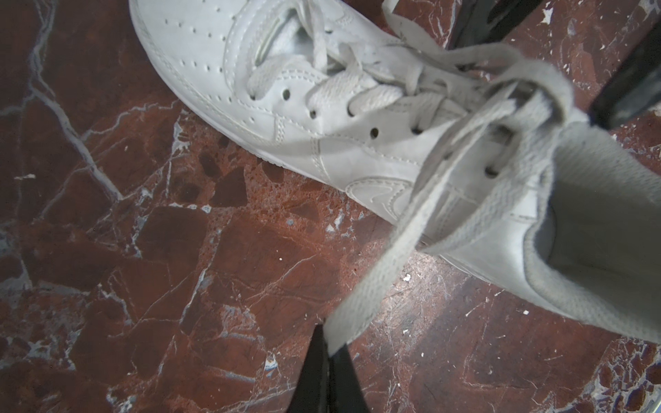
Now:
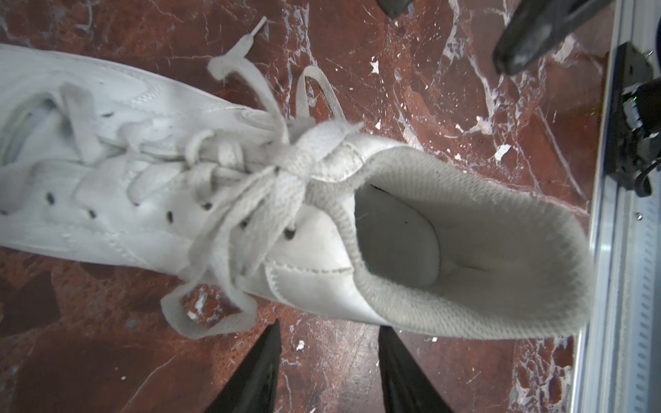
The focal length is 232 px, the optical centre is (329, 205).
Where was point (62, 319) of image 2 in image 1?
[248, 205]
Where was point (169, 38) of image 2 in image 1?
out of view
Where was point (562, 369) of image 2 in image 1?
[652, 385]
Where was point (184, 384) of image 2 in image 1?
[318, 277]
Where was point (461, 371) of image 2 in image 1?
[543, 348]
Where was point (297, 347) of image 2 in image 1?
[404, 278]
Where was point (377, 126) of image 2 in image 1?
hidden
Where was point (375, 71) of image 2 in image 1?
[546, 21]
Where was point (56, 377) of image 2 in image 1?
[242, 244]
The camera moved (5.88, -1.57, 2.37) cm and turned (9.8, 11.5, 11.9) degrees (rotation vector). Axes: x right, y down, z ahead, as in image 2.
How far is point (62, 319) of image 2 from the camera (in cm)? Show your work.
In image 1: (248, 205)
Lens distortion: small, but non-square pixels can throw off triangulation
Estimated depth: about 12.5 cm
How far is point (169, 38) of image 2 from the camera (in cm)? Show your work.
In image 1: out of view, so can't triangulate
Estimated depth: about 15.7 cm
